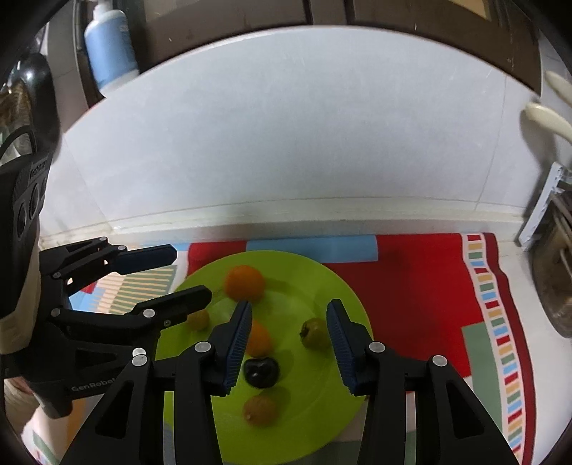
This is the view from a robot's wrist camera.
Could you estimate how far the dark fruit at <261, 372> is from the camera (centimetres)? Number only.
15.0
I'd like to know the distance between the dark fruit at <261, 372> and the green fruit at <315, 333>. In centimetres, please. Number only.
5.4
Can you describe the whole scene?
Black robot fingers reach over a green plate with several small, round, fruit-like items on it. The plate rests on a patchwork cloth with red, blue and striped sections. Behind it is a plain white surface, with a blue container in the upper left.
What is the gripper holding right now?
Nothing that can be seen
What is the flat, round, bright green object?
It is a plate.
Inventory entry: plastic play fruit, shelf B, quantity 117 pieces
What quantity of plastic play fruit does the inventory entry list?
117 pieces
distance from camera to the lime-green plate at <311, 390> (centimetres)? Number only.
15.3
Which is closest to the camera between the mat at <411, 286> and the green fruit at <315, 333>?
green fruit
